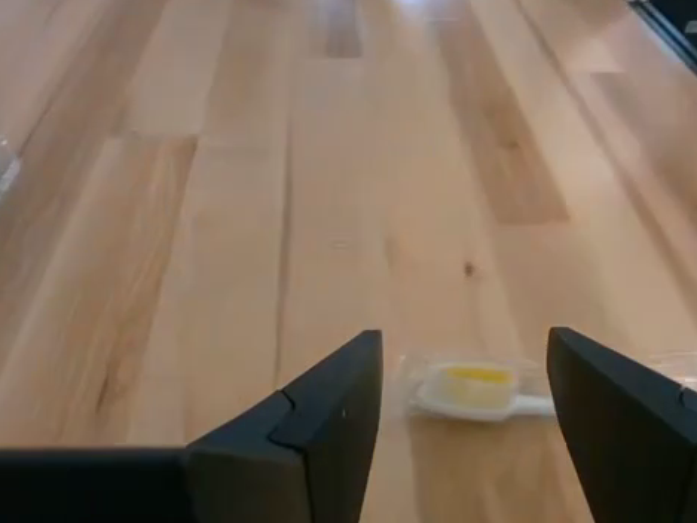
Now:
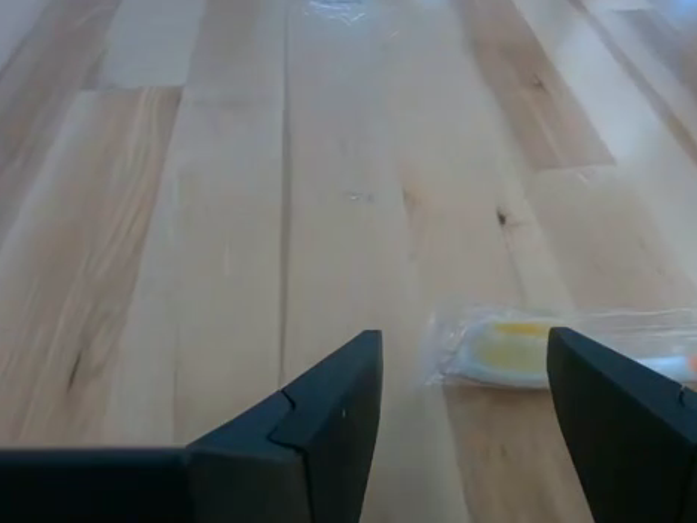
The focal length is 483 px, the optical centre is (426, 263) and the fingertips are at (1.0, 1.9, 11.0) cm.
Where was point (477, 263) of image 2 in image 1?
[444, 310]
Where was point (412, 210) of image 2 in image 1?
[392, 258]
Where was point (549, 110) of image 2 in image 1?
[519, 169]
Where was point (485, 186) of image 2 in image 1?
[455, 239]
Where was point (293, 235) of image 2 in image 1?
[289, 278]
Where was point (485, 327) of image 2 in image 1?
[447, 368]
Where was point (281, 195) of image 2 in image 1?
[280, 241]
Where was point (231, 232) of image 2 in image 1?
[236, 273]
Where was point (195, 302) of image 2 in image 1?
[204, 335]
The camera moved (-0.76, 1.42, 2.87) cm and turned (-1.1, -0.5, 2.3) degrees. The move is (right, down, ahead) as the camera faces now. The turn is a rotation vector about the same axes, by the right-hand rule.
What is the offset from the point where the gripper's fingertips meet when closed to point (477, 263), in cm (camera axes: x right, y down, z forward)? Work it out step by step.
Same point in image 1: (444, 310)
Lens distortion: small
Corrected for the turn = (444, 310) rotated by (1.1, 0.5, -2.3) degrees = (450, 300)
Parallax in y = 300 - 263 = 37 px
Pixels from centre = 300 - 263 = 37 px
Depth = (focal length × move down - pixels from centre × move ahead) / parallax = (483 × 1.42 - 37 × 2.87) / 37 = (685.86 - 106.19) / 37 = 579.67 / 37 = 15.7 cm
Right of the camera = (x - centre x) × depth / focal length = (477 - 426) × 15.7 / 483 = 1.7 cm
Down from the camera = (y - centre y) × depth / focal length = (263 - 263) × 15.7 / 483 = 0.0 cm
From the fingertips = (right, down, depth) - fingertips = (1.7, 0.0, 15.7) - (1.0, 1.9, 11.0) = (0.7, -1.9, 4.7) cm
Would the fingertips close on that exact spot? no
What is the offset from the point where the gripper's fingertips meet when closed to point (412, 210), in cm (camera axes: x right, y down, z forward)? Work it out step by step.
Same point in image 1: (392, 258)
Lens distortion: small
Corrected for the turn = (392, 258) rotated by (1.1, 0.5, -2.3) degrees = (396, 250)
Parallax in y = 250 - 210 = 40 px
Pixels from centre = 250 - 263 = -13 px
Depth = (focal length × move down - pixels from centre × move ahead) / parallax = (483 × 1.42 - (-13) × 2.87) / 40 = (685.86 - (-37.31)) / 40 = 723.17 / 40 = 18.1 cm
Right of the camera = (x - centre x) × depth / focal length = (412 - 426) × 18.1 / 483 = -0.5 cm
Down from the camera = (y - centre y) × depth / focal length = (210 - 263) × 18.1 / 483 = -2.0 cm
From the fingertips = (right, down, depth) - fingertips = (-0.5, -2.0, 18.1) - (1.0, 1.9, 11.0) = (-1.5, -3.9, 7.1) cm
Would the fingertips close on that exact spot? no
